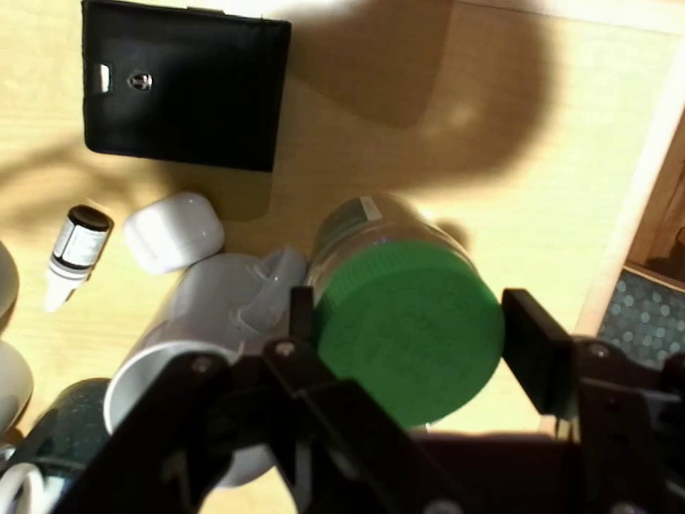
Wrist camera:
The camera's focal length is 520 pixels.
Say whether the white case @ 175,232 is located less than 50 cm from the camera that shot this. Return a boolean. true
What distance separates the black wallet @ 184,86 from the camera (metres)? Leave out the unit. 0.280
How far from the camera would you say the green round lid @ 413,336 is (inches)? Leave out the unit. 6.0
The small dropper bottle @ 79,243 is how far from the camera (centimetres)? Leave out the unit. 30.9
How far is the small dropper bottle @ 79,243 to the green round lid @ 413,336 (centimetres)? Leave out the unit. 24.1
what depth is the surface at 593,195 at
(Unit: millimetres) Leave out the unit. 343
